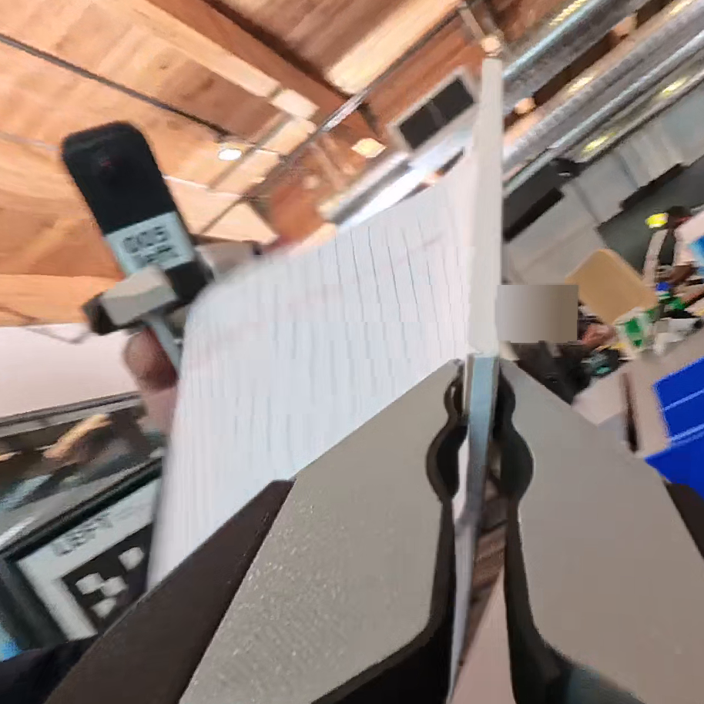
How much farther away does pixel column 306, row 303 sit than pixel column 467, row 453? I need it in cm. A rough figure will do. 12cm
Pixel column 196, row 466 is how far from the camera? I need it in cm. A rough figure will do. 24cm
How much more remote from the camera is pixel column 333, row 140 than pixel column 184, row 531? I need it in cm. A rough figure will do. 497cm
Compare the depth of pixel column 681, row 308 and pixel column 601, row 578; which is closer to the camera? pixel column 601, row 578
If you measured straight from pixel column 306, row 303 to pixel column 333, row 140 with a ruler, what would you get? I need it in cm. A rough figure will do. 520cm
